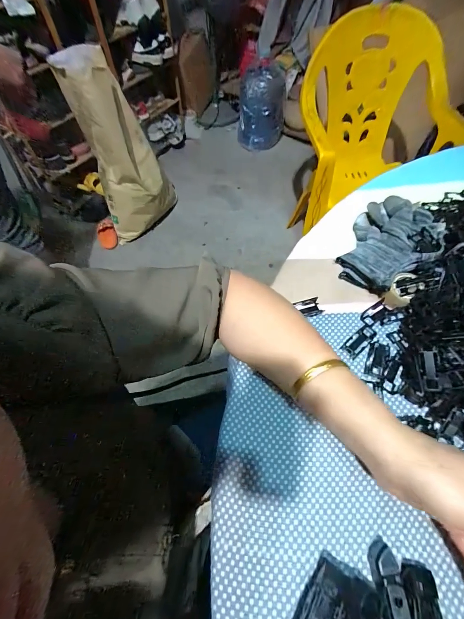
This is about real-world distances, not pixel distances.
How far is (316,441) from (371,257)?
22.6 cm

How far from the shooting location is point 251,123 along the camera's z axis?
80.07 inches

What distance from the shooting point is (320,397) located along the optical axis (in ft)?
0.748

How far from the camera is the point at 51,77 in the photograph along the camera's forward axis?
1273mm

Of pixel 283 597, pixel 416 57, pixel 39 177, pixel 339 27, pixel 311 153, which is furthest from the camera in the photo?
pixel 311 153

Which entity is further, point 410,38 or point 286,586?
point 410,38

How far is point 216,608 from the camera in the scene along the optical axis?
209 millimetres

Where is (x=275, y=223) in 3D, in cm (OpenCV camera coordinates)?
(27.1, -53.8, 177.0)

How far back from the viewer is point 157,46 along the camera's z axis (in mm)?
1617

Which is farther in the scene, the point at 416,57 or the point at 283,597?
the point at 416,57

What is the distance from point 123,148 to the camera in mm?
1246

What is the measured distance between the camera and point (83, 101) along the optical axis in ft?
3.642

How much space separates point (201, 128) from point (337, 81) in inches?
56.74

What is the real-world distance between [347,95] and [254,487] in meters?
1.414

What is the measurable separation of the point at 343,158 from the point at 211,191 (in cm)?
81.1

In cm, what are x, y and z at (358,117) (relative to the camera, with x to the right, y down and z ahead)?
(52.7, -79.7, 117.6)

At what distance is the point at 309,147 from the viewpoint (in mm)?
2063

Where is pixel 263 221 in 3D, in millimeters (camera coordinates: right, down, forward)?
(200, -557, 1790)

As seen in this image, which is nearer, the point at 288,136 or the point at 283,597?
the point at 283,597

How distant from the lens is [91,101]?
1114 millimetres

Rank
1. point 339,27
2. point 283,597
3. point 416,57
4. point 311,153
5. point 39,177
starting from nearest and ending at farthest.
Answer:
1. point 283,597
2. point 339,27
3. point 416,57
4. point 39,177
5. point 311,153

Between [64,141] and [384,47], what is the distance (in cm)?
152.6

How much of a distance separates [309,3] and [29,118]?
76.21 inches
